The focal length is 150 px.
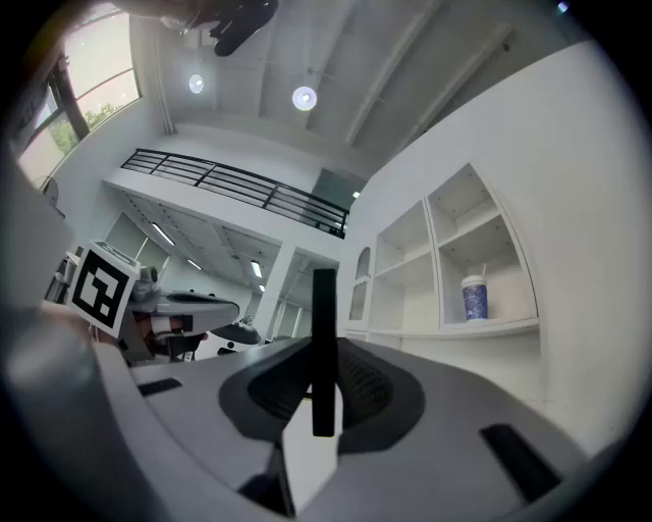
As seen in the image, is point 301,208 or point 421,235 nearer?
point 421,235

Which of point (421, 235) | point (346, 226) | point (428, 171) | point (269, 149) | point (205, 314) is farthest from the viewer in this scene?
point (269, 149)

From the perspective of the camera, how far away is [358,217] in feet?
7.833

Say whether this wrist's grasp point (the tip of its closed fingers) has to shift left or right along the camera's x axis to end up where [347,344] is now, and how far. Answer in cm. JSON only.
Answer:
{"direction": "right", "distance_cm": 2.1}

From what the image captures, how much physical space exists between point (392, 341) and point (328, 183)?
3834mm

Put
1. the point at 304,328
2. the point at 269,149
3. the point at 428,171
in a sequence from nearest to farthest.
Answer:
the point at 428,171
the point at 269,149
the point at 304,328

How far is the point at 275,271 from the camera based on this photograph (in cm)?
209.7

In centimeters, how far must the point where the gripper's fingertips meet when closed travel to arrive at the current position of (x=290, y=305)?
636.0

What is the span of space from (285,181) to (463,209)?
11.079 feet

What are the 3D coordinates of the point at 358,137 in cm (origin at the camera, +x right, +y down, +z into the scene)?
(74.7, -309.4, 317.0)

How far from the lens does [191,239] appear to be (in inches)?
133.85

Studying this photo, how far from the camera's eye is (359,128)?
2942 millimetres

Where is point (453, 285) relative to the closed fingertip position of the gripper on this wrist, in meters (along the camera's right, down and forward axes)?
(0.490, 0.040, 0.384)

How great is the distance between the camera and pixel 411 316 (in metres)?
0.805

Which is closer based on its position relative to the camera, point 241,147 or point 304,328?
point 241,147

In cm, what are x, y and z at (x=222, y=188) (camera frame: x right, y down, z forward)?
(-198.4, -139.0, 240.7)

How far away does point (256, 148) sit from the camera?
3101 millimetres

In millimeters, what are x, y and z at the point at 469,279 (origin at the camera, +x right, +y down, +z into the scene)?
(462, 59, 398)

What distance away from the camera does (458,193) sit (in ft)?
1.852

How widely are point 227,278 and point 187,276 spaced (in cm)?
181.4

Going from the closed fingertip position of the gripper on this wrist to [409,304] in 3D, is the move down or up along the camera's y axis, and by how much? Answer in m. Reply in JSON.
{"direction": "down", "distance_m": 0.206}

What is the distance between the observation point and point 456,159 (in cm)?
73.3

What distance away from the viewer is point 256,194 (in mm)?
2677

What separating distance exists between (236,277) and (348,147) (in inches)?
220.44

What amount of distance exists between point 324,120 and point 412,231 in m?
3.770

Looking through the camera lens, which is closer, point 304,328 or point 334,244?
point 334,244

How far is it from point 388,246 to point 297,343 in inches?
40.40
